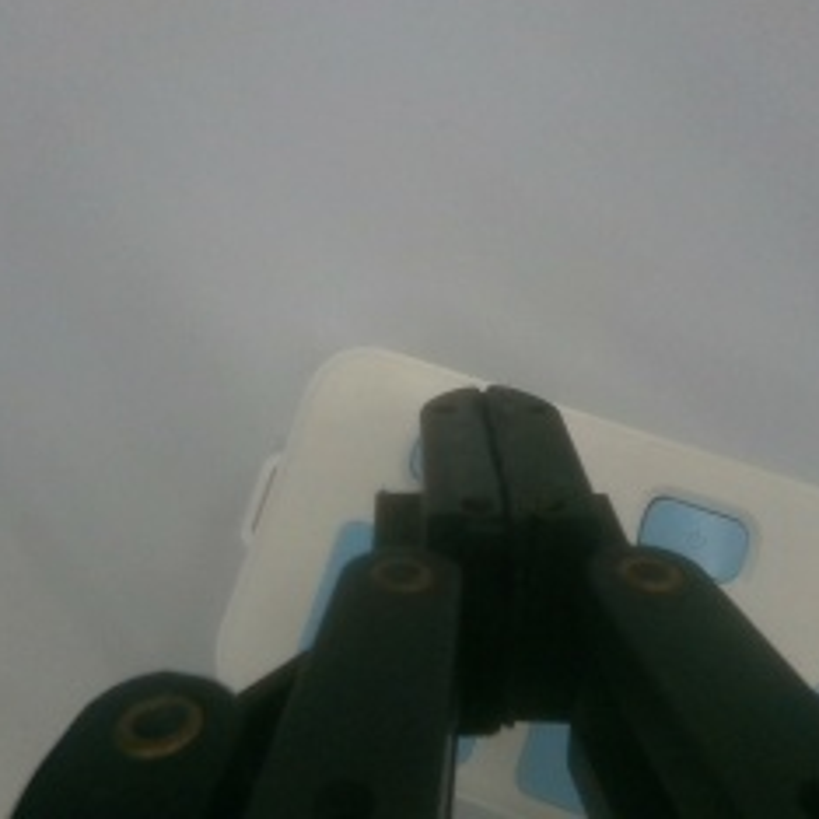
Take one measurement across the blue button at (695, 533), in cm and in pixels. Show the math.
Real size ≈ 1.8 cm
Edge pixels: (645, 509), (743, 556)
Size in the image = √((743 − 645)² + (556 − 509)²) = 109 px
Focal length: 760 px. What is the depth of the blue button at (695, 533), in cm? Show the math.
Depth = focal length × real size / size in the image = 760 × 1.8 / 109 = 12.6 cm
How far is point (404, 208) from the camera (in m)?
0.18
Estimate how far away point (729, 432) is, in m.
0.17
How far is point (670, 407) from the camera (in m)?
0.17
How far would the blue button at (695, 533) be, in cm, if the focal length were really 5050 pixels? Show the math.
Depth = focal length × real size / size in the image = 5050 × 1.8 / 109 = 83.4 cm
